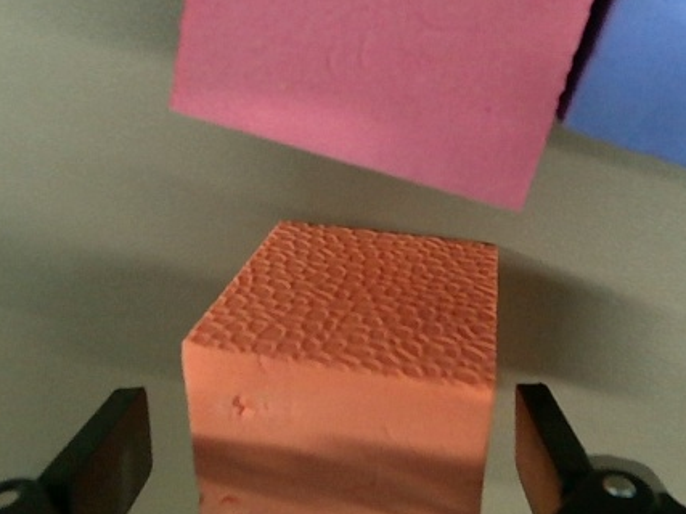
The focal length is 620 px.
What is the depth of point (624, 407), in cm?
16.5
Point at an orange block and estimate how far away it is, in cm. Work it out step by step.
Position in the image: (341, 363)
Endpoints: (187, 386), (494, 386)
Apparent span = 494 − 187 = 307 px
True span ≈ 5.8 cm
Distance from the camera = focal length × true span / apparent span = 620 × 5.8 / 307 = 11.7 cm
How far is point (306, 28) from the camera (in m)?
0.092
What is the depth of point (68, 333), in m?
0.193
